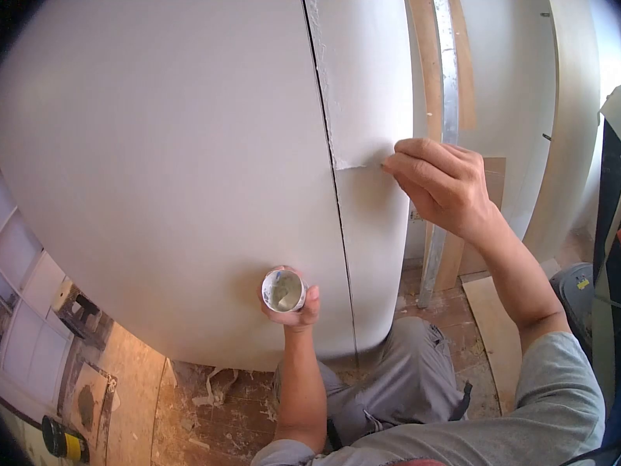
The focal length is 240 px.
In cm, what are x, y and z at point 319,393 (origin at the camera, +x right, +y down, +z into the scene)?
(1.4, 31.6, 39.8)

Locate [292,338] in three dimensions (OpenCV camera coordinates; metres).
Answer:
(-0.035, 0.196, 0.418)

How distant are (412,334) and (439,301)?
21.15 inches

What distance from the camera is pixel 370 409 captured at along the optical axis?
0.498 metres

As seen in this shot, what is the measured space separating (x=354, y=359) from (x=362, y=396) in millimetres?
184

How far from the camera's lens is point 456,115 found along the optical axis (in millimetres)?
571

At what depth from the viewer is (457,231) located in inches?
9.03

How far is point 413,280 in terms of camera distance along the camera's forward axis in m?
1.170

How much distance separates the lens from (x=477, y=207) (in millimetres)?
198

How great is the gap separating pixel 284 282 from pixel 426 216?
24.1 centimetres

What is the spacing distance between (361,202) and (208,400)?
113.9 cm

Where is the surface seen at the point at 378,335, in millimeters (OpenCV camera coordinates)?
(193, 294, 629)

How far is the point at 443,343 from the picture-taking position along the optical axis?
0.563m

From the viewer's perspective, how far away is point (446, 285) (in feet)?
3.421

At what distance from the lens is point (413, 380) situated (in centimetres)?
49.0

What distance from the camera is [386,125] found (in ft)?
0.820
